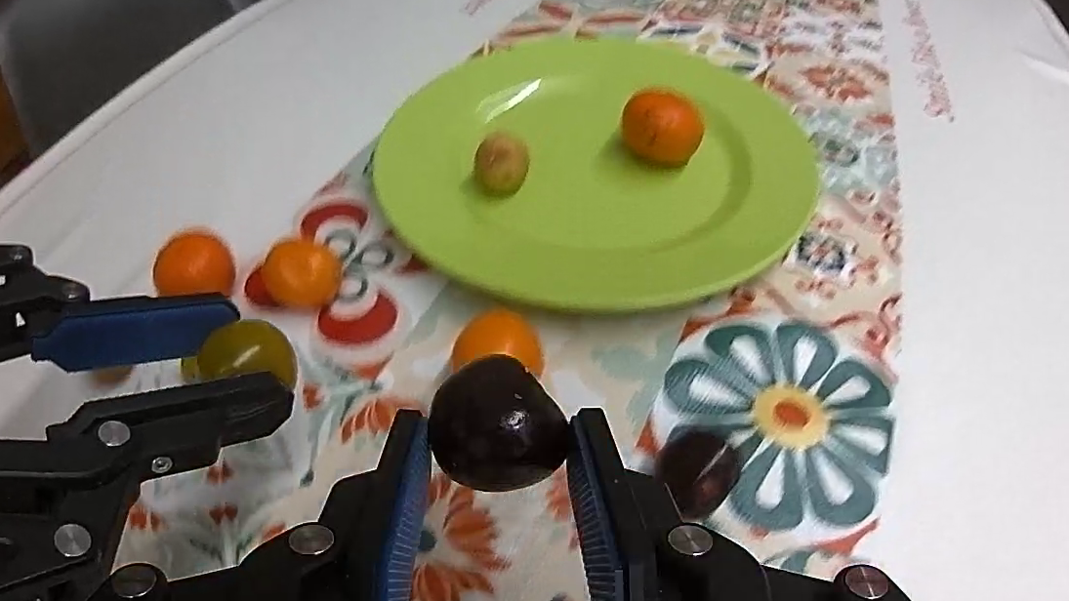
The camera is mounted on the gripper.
the dark plum at pixel (498, 433) measured width ... 26 millimetres
